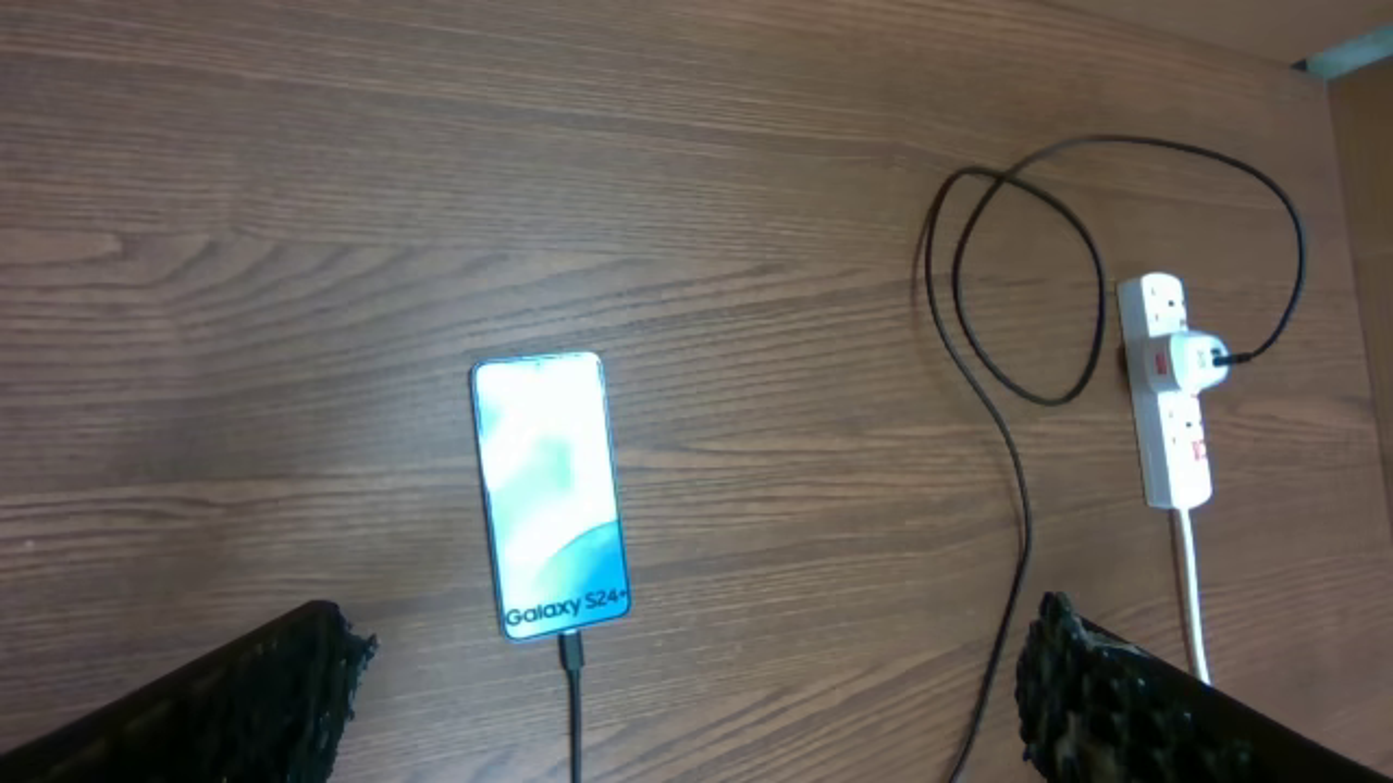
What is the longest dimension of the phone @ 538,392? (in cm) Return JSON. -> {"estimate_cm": 15.6}
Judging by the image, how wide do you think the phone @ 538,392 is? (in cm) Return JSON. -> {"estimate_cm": 7.4}
